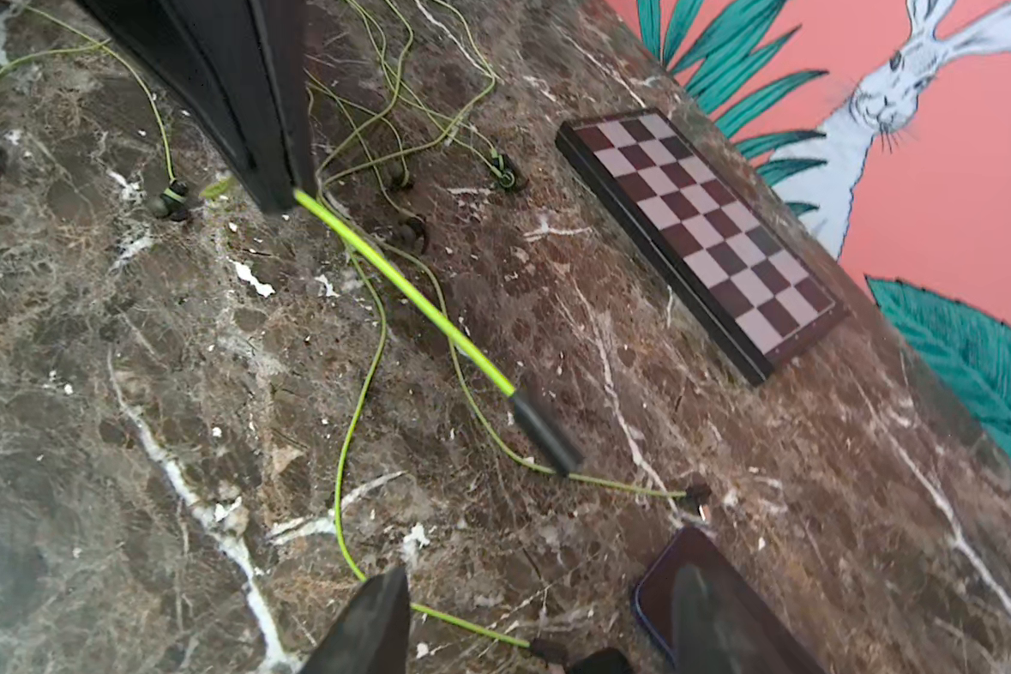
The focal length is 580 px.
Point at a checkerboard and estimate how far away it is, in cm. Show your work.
Position in the image: (756, 295)
Endpoints: (605, 116), (803, 350)
Size in pixels = sqrt((803 - 605)^2 + (350 - 116)^2) = 307 px
Real size ≈ 27.3 cm
Depth = focal length * real size / size in pixels = 580 * 27.3 / 307 = 51.6 cm
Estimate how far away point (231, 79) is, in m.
0.127
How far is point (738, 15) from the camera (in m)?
0.718
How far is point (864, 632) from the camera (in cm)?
36.7
